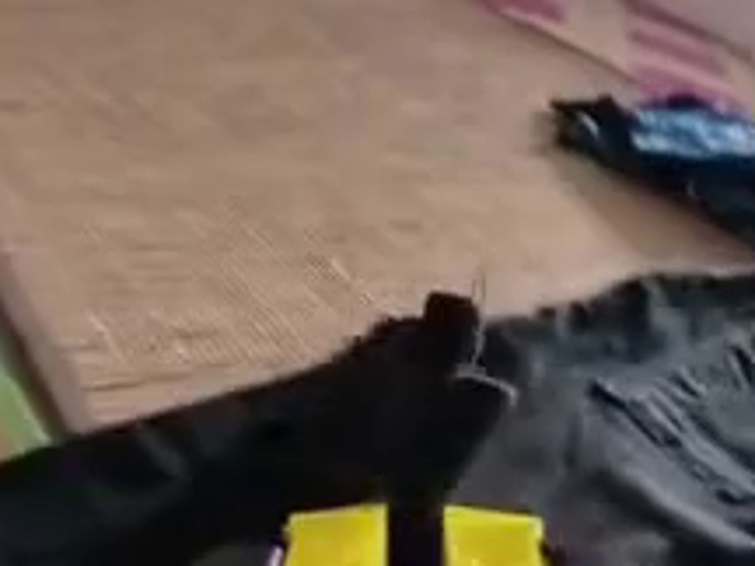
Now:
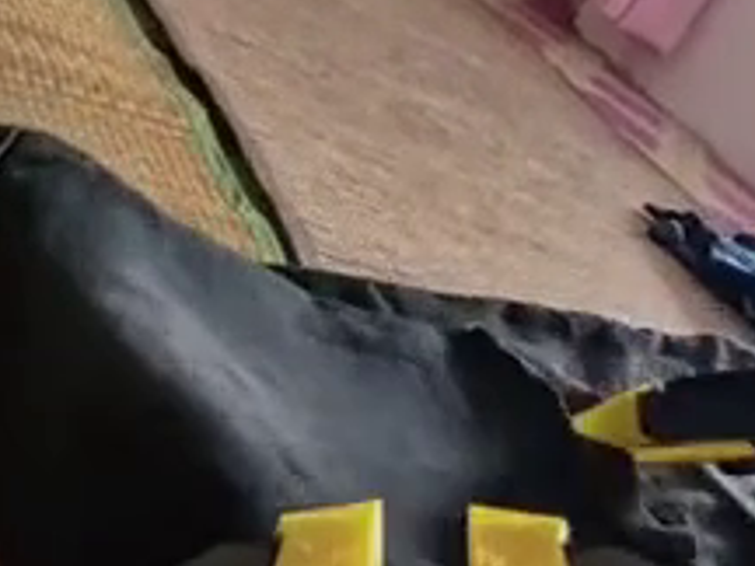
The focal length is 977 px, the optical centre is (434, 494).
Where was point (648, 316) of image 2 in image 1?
[557, 271]
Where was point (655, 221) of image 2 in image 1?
[565, 122]
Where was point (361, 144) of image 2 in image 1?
[167, 185]
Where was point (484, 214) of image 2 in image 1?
[335, 211]
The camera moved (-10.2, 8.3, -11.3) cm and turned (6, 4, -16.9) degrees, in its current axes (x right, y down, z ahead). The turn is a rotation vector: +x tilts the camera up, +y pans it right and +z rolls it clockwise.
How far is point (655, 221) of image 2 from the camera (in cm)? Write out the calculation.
In image 1: (565, 122)
Lens distortion: too large to triangulate
Estimated depth ≈ 106.3 cm
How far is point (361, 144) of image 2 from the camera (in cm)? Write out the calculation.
In image 1: (167, 185)
Lens distortion: too large to triangulate
Estimated depth ≈ 72.2 cm
